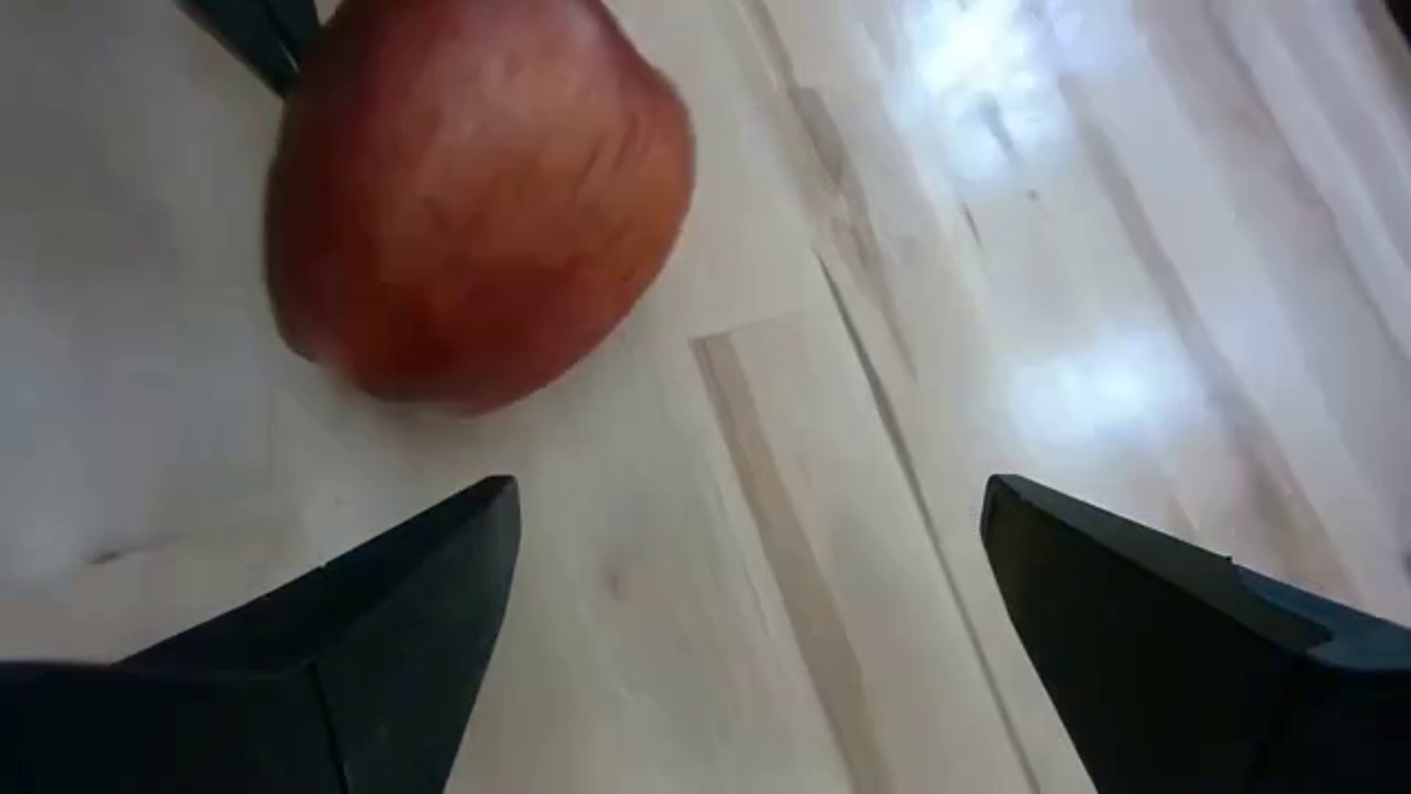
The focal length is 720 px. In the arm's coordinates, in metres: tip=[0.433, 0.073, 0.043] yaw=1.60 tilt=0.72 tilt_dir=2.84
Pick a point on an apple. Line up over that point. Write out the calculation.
Apple: pixel (475, 210)
Where the gripper would land: (683, 549)
Error right in the image: about -0.047 m
Error up in the image: about 0.039 m
Image right, in the arm's axes = (cos(yaw), sin(yaw)) = (cos(1.60), sin(1.60)) = (-0.029, 1.000)
Image up, in the arm's axes = (-sin(yaw), cos(yaw)) = (-1.000, -0.029)
Move = error right * image right + error up * image up = -0.047 * (-0.029, 1.000) + 0.039 * (-1.000, -0.029) = (-0.038, -0.048) m
Goal = tip + move = (0.433, 0.073) + (-0.038, -0.048) = (0.395, 0.025) m
Distance to move = sqrt((-0.038)^2 + (-0.048)^2) = 0.061 m
Lined up before the move (within 0.02 m)? 0.061 >= 0.02, so no
